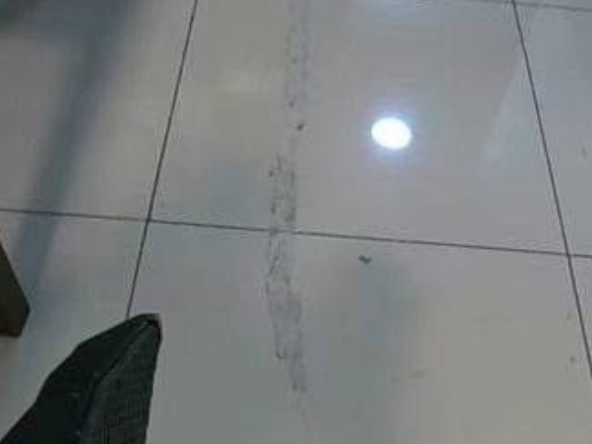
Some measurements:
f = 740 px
Question: How far into the scene is the surface at (28, 286), counting from the camera? Give it in inches. Roughly is fine. Just the number.
Answer: 34

Question: Camera distance of the surface at (252, 155)? Give it in inches. Roughly is fine. Just the number.
Answer: 40

Question: how far between the surface at (115, 100) and the surface at (252, 155)
Give it in inches. Roughly is fine. Just the number.
Answer: 9

Question: Distance of the surface at (252, 124) from the lens? Give it in inches. Roughly is fine. Just the number.
Answer: 41

Question: The surface at (465, 191) is how far from the surface at (252, 124)? Give it in inches. Roughly is fine. Just the number.
Answer: 12

Question: Is the surface at (541, 217) in excess of 60 inches from the lens?
Answer: no

Question: Along the viewing direction, how far away is the surface at (115, 100)? Give it in inches. Roughly is fine. Just the number.
Answer: 42

